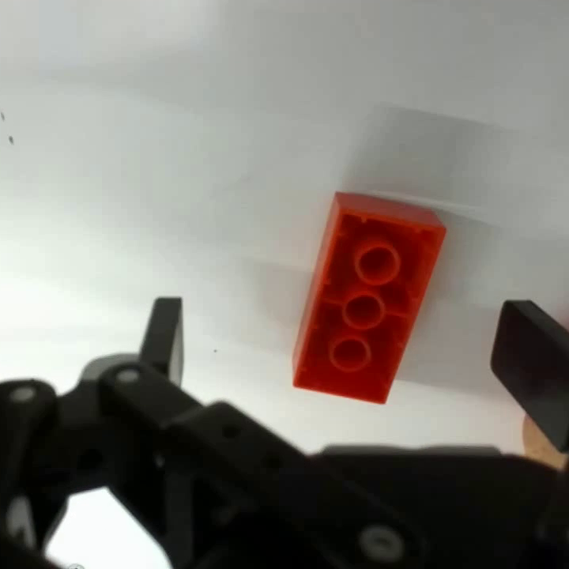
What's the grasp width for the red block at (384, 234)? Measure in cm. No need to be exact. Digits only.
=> 3
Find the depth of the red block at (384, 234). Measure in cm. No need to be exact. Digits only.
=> 18
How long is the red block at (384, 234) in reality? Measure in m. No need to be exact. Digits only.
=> 0.07
